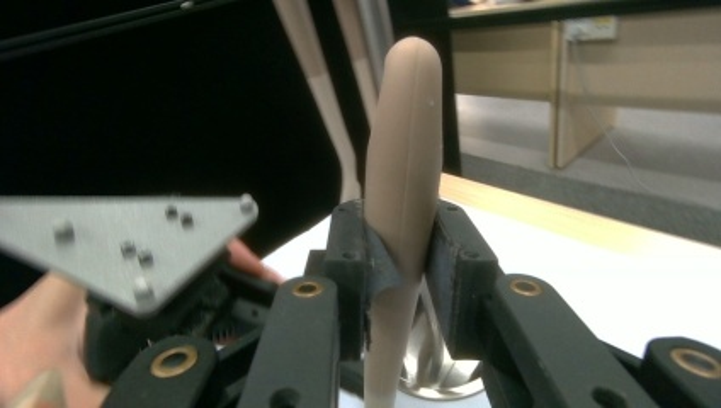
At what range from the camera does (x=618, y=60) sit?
140.8 cm

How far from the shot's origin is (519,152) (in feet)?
6.763

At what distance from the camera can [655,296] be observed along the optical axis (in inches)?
14.14

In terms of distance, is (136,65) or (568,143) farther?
(568,143)

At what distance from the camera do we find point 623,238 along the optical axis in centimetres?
45.2

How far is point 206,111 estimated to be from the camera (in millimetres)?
1019

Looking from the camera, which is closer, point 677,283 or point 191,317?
point 191,317

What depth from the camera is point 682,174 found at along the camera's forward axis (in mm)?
1580

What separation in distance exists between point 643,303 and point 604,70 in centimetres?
145.4

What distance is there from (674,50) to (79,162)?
1.856m

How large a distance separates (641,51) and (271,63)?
1.322 m

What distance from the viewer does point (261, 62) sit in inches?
42.73

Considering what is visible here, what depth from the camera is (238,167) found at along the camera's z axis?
1.078 meters

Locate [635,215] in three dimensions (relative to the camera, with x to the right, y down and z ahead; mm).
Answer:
(1084, 44, 1443)

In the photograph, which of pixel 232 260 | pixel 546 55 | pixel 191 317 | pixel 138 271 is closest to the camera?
pixel 138 271

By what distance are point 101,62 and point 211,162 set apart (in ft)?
1.132

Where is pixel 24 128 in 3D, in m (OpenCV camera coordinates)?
(-0.749, -0.169, 0.821)

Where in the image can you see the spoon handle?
[405, 145]
